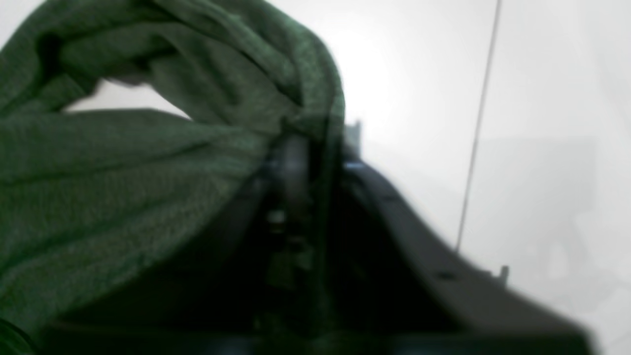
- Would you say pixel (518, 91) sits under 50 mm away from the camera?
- No
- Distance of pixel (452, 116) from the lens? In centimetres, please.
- Around 11.7 cm
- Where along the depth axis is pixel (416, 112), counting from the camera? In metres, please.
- Around 0.118 m
